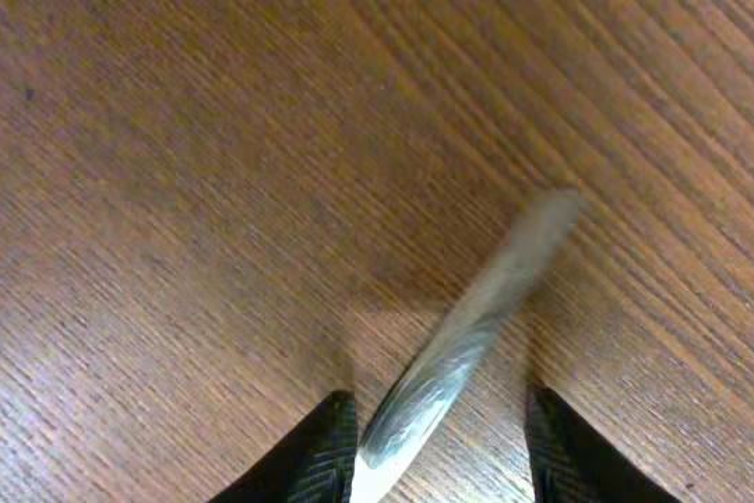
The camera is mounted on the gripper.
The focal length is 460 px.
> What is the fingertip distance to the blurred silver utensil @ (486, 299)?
~3.1 centimeters
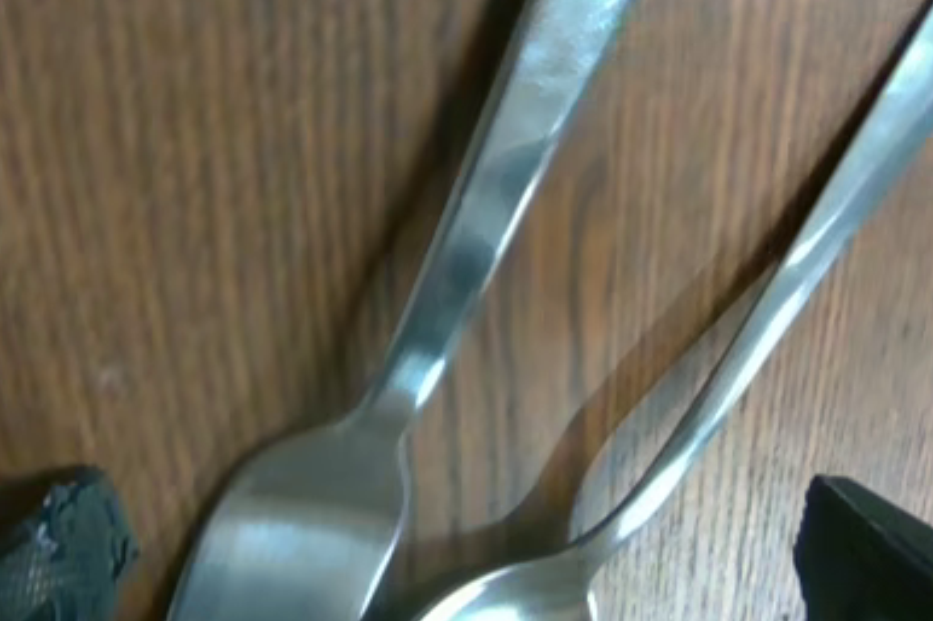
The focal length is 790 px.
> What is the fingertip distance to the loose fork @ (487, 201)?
~3.7 centimeters
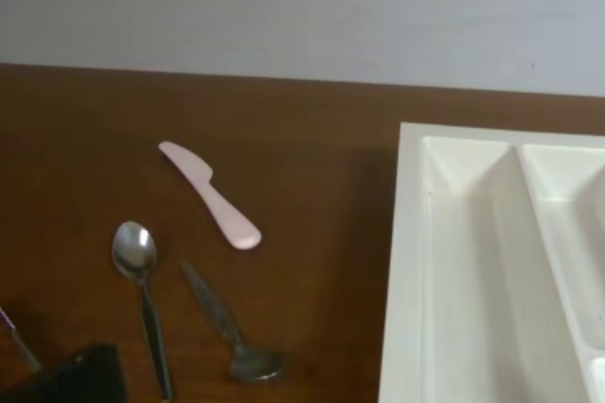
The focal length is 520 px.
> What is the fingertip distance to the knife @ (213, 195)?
~35.0 centimeters
